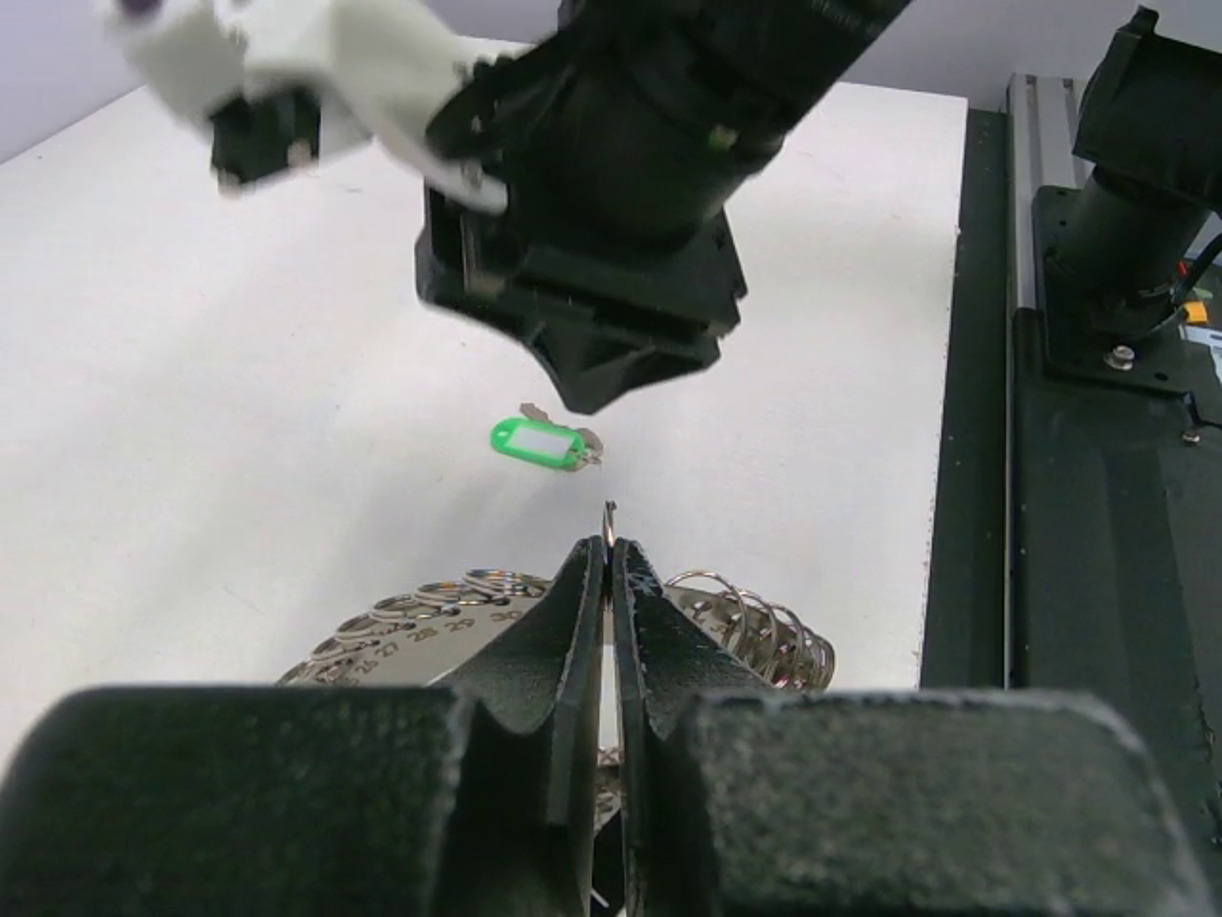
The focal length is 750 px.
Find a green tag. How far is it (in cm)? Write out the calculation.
Pixel: (545, 444)
Opposite edges: (494, 431), (585, 454)
Size in the image = √((585 - 494)² + (454 - 431)²) = 94 px
Actual size ≈ 4.8 cm
Depth = focal length · actual size / size in the image = 750 · 4.8 / 94 = 38.3 cm
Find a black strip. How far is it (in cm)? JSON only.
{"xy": [965, 625], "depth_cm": 31.0}
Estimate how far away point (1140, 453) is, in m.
0.36
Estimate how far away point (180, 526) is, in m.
0.34
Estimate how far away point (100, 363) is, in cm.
41.4
